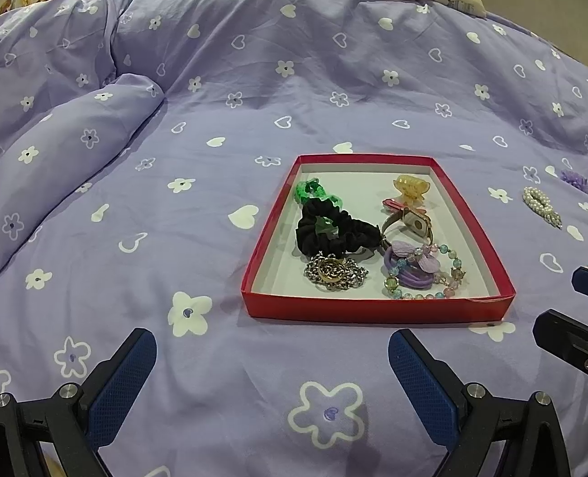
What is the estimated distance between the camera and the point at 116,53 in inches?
22.43

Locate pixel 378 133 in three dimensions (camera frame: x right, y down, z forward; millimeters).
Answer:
(163, -201, 492)

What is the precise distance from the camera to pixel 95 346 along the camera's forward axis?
19.2 centimetres

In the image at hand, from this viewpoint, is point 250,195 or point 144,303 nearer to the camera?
point 144,303

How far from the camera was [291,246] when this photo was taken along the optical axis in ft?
0.910

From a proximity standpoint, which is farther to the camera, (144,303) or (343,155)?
(343,155)

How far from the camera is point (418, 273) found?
216 millimetres

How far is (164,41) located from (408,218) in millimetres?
735

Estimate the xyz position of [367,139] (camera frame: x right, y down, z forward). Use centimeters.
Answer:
(13.9, -18.4, 48.7)

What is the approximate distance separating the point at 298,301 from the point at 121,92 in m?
0.669

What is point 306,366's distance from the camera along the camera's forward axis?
16.0 cm

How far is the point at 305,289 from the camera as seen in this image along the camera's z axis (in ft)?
0.754

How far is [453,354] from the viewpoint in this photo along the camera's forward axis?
0.150 m

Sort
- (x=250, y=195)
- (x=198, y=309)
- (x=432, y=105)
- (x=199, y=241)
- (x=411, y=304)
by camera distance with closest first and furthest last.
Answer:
(x=411, y=304) → (x=198, y=309) → (x=199, y=241) → (x=250, y=195) → (x=432, y=105)

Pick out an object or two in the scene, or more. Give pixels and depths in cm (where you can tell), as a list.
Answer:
- shallow red tray (375, 309): 17.9 cm
- black scrunchie (331, 230): 26.7 cm
- pearl hair tie (540, 205)
- silver chain (332, 271)
- green clip (313, 191)
- watch (414, 224): 27.0 cm

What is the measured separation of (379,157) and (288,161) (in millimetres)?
146

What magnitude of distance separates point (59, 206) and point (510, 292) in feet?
2.083

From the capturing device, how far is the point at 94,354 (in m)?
0.187
